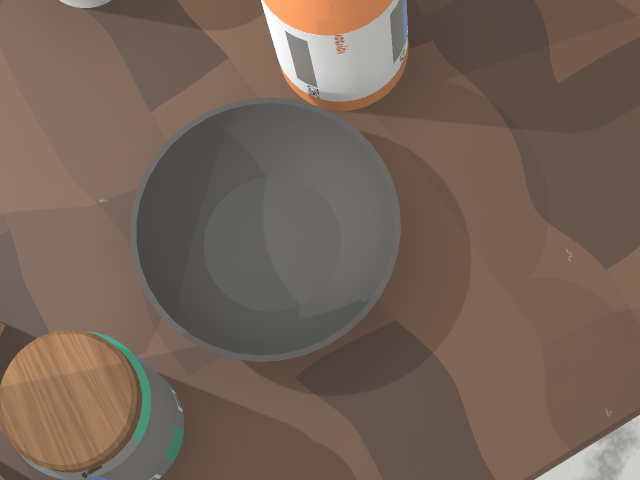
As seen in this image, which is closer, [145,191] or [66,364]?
[66,364]

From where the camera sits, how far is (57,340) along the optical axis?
627mm

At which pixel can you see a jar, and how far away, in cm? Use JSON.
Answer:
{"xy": [89, 409], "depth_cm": 61.9}

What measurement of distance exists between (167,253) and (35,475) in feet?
0.414

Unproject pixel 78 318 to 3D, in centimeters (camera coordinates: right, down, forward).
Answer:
(-12.1, 3.9, 74.6)

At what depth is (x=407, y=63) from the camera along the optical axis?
2.507ft

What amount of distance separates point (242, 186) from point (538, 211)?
149 mm

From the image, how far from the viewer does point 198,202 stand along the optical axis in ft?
2.444

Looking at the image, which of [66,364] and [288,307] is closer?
[66,364]

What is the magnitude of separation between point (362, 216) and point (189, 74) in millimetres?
122

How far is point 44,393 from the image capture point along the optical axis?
623 millimetres

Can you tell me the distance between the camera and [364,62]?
700mm

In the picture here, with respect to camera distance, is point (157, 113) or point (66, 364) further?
point (157, 113)

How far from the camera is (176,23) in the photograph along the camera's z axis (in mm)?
779

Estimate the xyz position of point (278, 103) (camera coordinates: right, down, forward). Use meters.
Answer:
(-0.020, -0.066, 0.723)

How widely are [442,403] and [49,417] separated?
0.656ft

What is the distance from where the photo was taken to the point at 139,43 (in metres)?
0.778

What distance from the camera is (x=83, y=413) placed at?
2.032 feet
